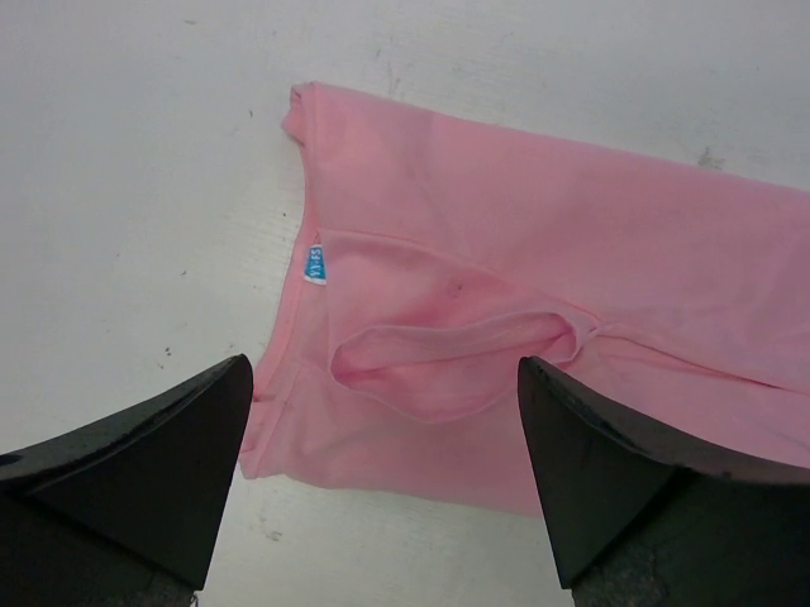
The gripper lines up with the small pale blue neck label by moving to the left.
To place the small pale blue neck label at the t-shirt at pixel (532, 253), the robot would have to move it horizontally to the right in the image.
